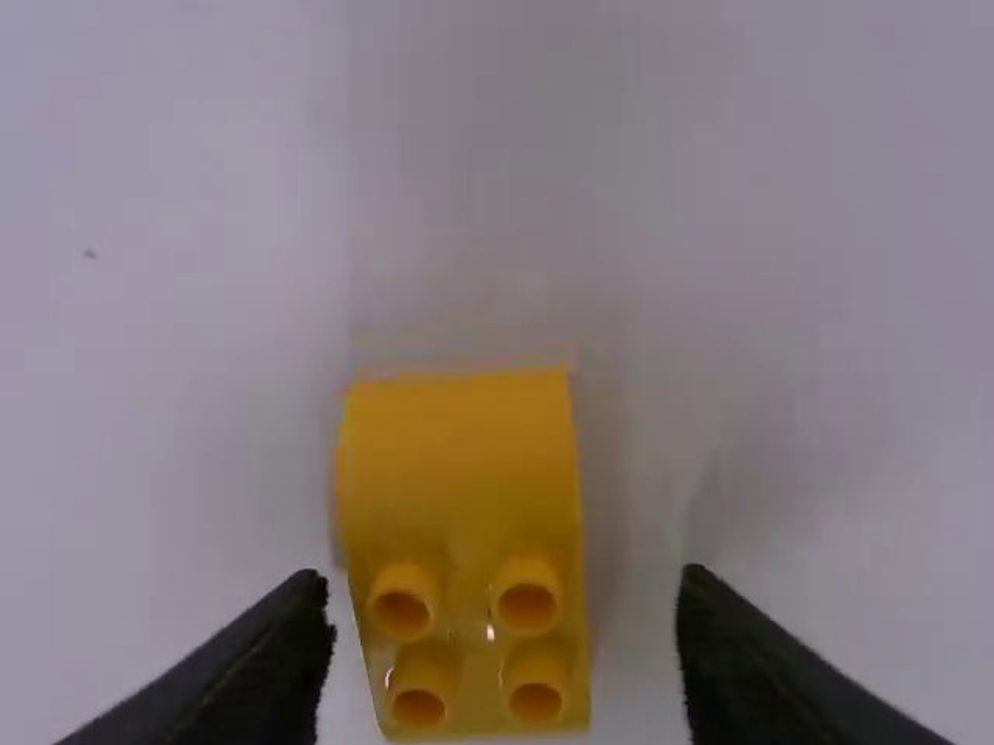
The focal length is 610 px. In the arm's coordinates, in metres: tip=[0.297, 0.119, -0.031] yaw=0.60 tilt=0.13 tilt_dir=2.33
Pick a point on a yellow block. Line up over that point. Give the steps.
Yellow block: at (463, 483)
Where the gripper would land: (503, 602)
Gap right in the picture ≈ -0.005 m
Gap up in the picture ≈ 0.028 m
Picture right, in the arm's axes = (cos(yaw), sin(yaw)) = (cos(0.60), sin(0.60)) = (0.825, 0.565)
Picture up, in the arm's axes = (-sin(yaw), cos(yaw)) = (-0.565, 0.825)
Move = gap right * picture right + gap up * picture up = -0.005 * (0.825, 0.565) + 0.028 * (-0.565, 0.825) = (-0.020, 0.020) m
New position = tip + move = (0.297, 0.119) + (-0.020, 0.020) = (0.277, 0.139) m
Length of the move = sqrt((-0.020)^2 + 0.020^2) = 0.028 m
Already lined up (within 0.02 m)? 0.028 >= 0.02, so no
